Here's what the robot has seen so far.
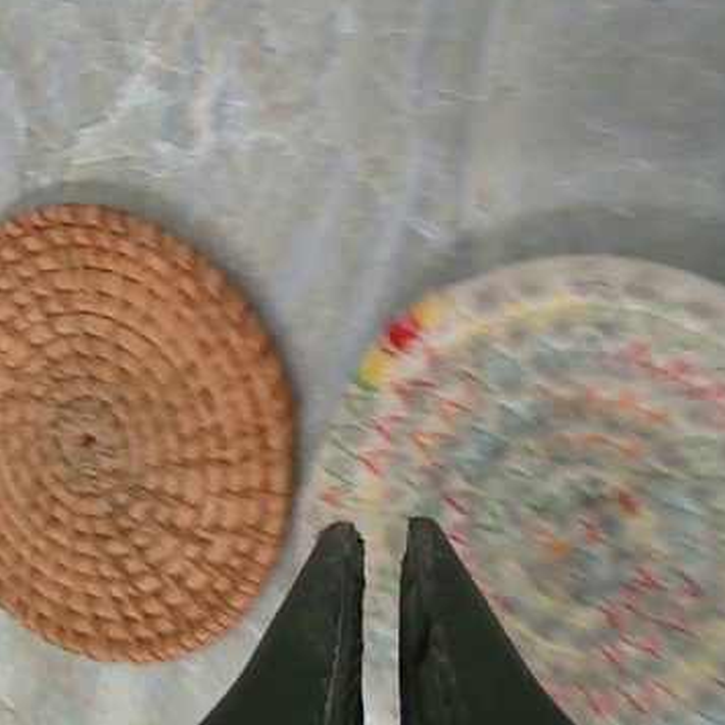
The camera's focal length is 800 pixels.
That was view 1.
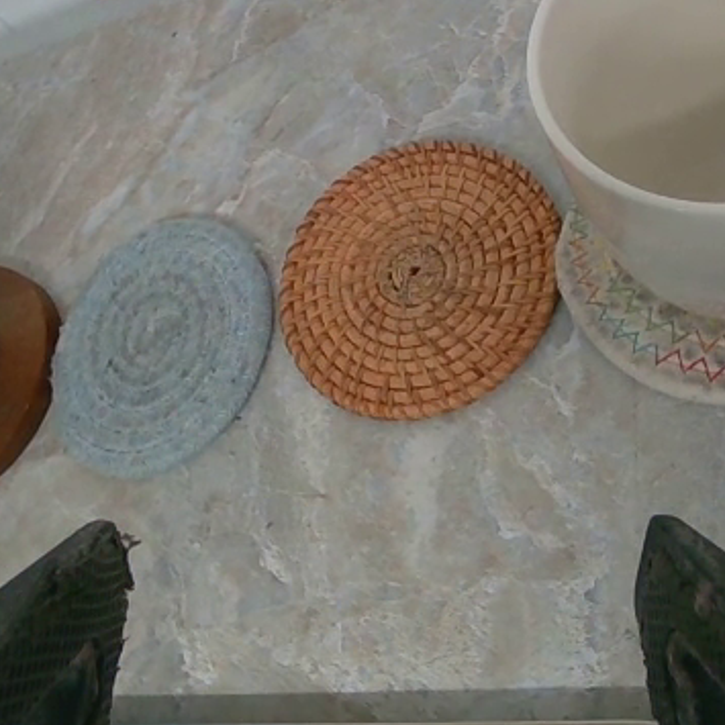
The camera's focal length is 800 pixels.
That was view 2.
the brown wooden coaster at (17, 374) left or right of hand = left
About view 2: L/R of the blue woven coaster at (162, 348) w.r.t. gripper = left
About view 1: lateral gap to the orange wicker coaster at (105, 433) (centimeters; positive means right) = -6.2
